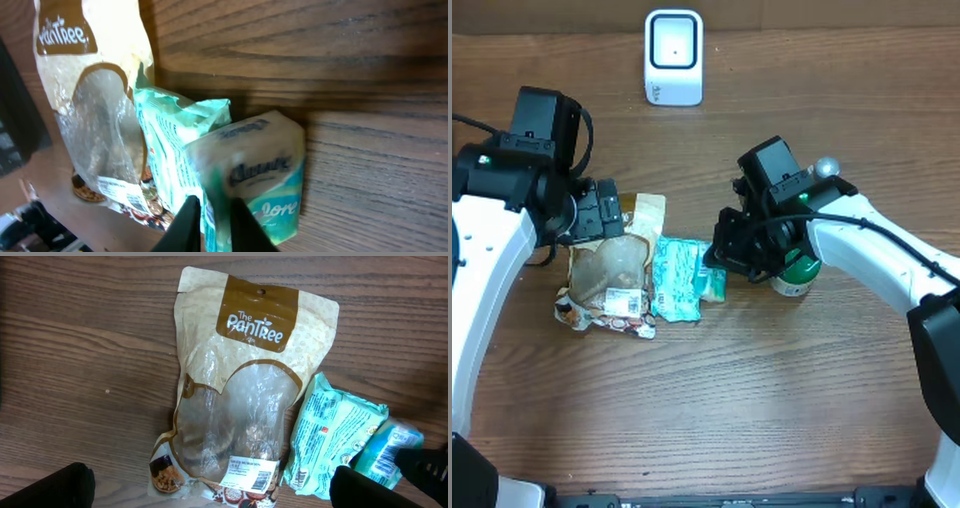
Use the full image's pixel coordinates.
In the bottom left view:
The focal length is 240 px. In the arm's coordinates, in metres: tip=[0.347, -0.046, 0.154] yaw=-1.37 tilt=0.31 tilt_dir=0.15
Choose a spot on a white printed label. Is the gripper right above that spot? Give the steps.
White printed label: at (253, 474)
Spot straight below the gripper: (206, 409)
Offset right in the picture ≈ 0.045 m
Offset up in the picture ≈ -0.062 m
Picture right, in the arm's axes = (cos(yaw), sin(yaw)) = (cos(-1.37), sin(-1.37)) = (0.199, -0.980)
Picture up, in the arm's axes = (-sin(yaw), cos(yaw)) = (0.980, 0.199)
Move = offset right * picture right + offset up * picture up = 0.045 * (0.199, -0.980) + (-0.062) * (0.980, 0.199) = (-0.052, -0.056) m
Goal = tip + move = (0.347, -0.046) + (-0.052, -0.056) = (0.295, -0.102) m
Distance to move = sqrt((-0.052)^2 + (-0.056)^2) = 0.076 m
Lined up (within 0.02 m)? 0.076 >= 0.02, so no
